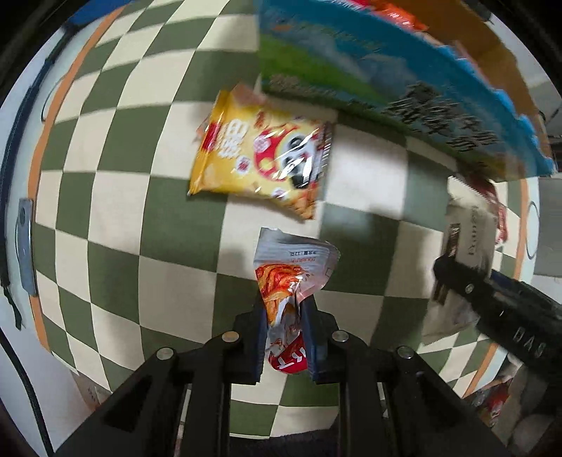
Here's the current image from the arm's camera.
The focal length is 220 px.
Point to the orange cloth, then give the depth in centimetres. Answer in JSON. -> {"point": null, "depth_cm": null}
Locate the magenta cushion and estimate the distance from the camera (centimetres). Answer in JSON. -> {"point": null, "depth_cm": null}
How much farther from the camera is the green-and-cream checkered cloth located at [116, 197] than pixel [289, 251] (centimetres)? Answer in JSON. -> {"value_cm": 5.1}
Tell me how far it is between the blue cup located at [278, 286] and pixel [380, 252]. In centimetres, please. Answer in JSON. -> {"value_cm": null}
